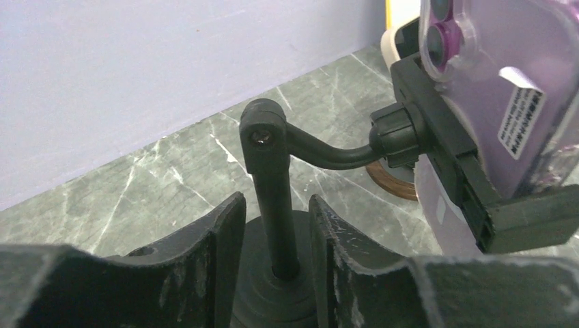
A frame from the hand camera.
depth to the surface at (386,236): 24.2 centimetres.
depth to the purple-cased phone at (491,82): 8.8 centimetres.
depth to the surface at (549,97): 7.0 centimetres.
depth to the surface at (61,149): 30.7 centimetres.
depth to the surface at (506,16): 7.8 centimetres.
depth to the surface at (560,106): 6.9 centimetres.
